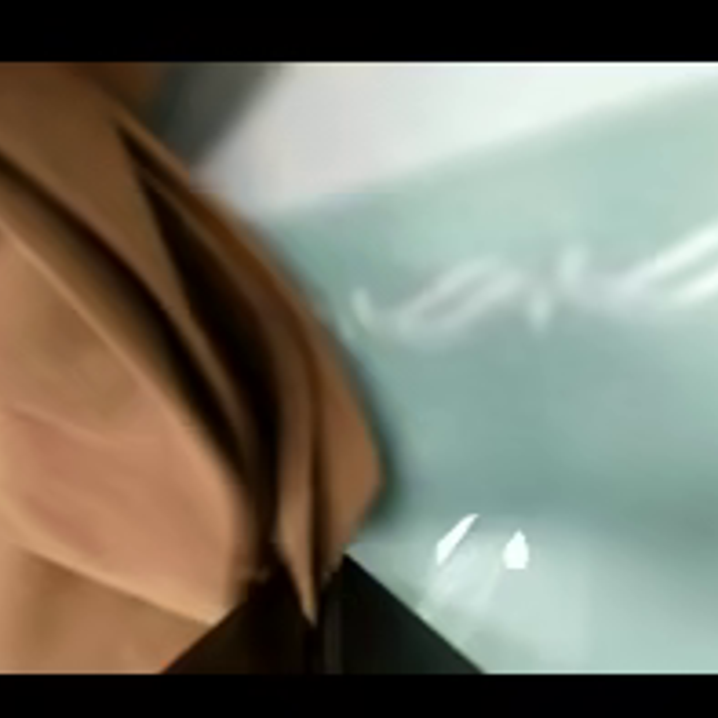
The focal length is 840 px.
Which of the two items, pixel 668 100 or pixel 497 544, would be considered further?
pixel 497 544

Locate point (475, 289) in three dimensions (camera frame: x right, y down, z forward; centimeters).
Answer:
(2.0, -1.2, 14.9)

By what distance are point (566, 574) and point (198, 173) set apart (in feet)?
0.359

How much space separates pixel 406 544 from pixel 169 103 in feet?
0.350

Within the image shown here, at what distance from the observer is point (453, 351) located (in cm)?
15.8

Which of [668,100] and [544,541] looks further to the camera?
[544,541]

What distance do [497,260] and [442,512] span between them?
0.199ft

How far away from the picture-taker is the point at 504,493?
16.7 cm

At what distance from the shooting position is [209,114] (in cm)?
16.2

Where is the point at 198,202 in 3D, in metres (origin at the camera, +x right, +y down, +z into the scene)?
(-0.032, -0.031, 0.168)

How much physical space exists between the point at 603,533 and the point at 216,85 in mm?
111

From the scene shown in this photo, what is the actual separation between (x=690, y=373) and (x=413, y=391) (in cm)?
5.3

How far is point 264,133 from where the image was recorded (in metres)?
0.157

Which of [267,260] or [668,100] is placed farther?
[267,260]

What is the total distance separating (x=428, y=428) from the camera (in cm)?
17.0

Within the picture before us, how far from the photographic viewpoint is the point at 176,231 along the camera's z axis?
168mm

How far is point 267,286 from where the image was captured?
0.167 m

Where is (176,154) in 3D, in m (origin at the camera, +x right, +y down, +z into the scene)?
(-0.037, -0.041, 0.170)

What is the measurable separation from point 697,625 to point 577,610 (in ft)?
0.076

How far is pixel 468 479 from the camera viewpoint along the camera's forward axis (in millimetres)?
170

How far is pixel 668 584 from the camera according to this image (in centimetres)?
15.6
